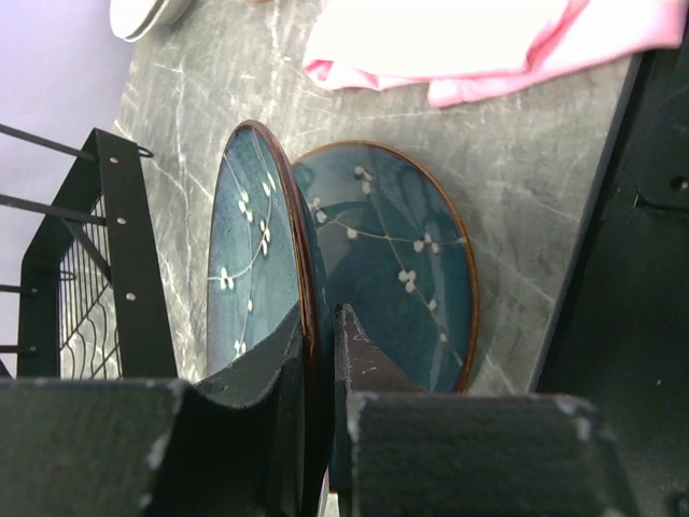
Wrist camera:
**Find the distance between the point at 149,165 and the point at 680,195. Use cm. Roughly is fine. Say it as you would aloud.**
Fifty-six centimetres

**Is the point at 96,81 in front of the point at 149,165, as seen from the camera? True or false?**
False

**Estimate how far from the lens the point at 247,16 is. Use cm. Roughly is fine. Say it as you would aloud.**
Forty-five centimetres

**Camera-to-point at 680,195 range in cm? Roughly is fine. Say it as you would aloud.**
Seventeen centimetres

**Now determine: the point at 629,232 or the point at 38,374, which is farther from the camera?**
The point at 38,374

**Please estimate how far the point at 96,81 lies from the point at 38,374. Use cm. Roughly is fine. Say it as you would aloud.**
Forty-four centimetres

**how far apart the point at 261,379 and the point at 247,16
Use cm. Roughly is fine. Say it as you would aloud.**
Forty-seven centimetres

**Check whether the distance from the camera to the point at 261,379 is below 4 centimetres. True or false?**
False

